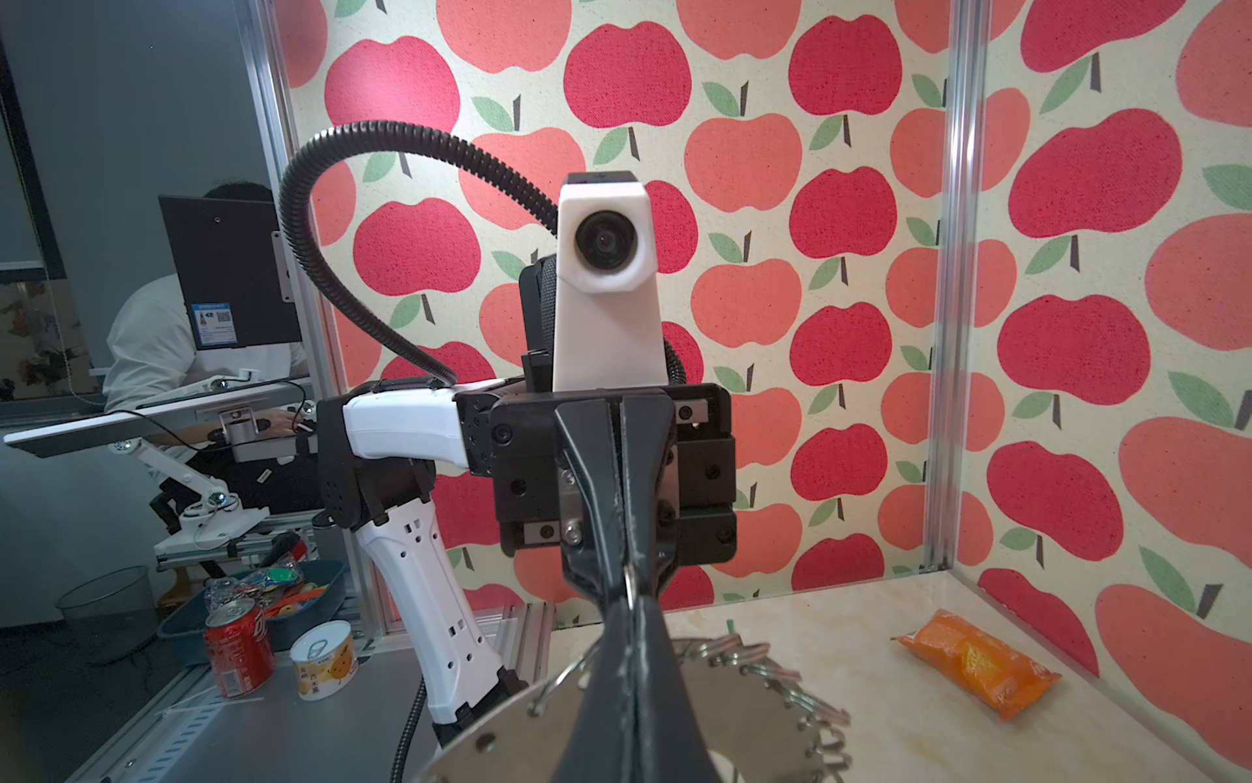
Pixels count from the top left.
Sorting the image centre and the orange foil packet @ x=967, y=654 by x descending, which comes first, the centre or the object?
the object
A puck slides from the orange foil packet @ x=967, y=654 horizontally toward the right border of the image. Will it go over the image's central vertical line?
no
